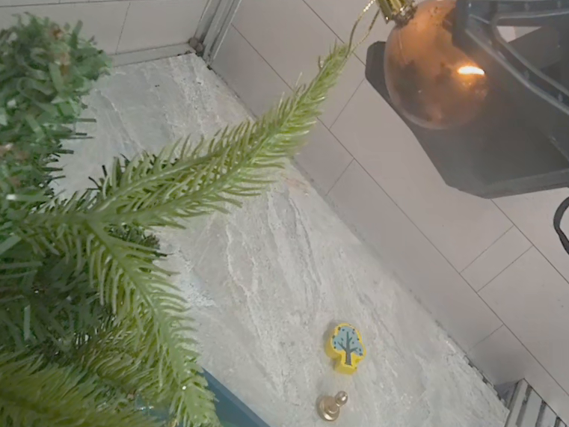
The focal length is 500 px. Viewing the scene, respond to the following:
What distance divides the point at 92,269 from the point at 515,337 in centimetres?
69.0

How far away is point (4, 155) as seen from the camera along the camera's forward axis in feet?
0.474

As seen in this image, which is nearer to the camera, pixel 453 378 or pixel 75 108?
pixel 75 108

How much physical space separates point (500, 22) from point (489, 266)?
58.6 centimetres

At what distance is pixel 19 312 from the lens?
0.606 ft

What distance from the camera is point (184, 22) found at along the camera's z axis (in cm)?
79.4

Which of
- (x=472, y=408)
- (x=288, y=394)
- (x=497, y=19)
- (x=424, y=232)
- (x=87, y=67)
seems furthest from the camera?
(x=424, y=232)

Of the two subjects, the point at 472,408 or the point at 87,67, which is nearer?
the point at 87,67

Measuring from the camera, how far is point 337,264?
693 millimetres

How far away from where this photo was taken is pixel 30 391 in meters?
0.168

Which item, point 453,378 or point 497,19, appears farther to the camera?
point 453,378

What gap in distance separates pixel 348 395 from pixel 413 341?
0.445 feet

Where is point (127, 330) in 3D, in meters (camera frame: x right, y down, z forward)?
(-0.048, 0.034, 0.179)

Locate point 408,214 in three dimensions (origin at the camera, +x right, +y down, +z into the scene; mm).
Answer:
(192, 3, 746)

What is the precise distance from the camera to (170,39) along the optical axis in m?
0.805

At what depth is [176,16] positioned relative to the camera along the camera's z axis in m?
0.770

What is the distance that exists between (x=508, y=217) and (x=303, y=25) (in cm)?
39.8

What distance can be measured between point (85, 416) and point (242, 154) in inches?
3.40

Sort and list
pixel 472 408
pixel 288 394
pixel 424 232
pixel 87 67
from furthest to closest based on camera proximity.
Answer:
pixel 424 232 > pixel 472 408 > pixel 288 394 > pixel 87 67

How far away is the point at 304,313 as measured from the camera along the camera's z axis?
0.624 m

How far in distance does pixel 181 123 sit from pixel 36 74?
0.580 meters

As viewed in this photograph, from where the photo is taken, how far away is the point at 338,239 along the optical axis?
719 mm

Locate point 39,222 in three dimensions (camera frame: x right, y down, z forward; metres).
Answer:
(-0.075, 0.001, 0.179)
